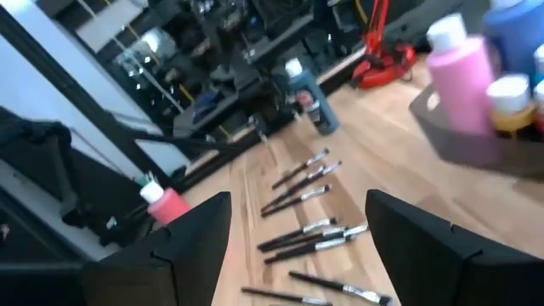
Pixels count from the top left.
Would the pink bottle located at (x=168, y=206) lead if the pink bottle located at (x=168, y=206) and the white cap located at (x=446, y=33) got reeled in toward the camera together?
No.
If only the left half of the picture were kept, would the white cap located at (x=446, y=33) be cropped out?
Yes.
With one ping from a sonar on the camera, would it pick up the echo off the white cap located at (x=446, y=33) after the one off the pink bottle located at (x=168, y=206)?
No.
If someone meant to list the white cap located at (x=446, y=33) and the pink bottle located at (x=168, y=206) from right to left but mistakenly went left to right, which would they name first, the pink bottle located at (x=168, y=206) or the white cap located at (x=446, y=33)?
The pink bottle.
If someone blew on the pink bottle located at (x=168, y=206) from the side facing away from the middle of the photo, which way would it drift in the image, right or left?
Right.
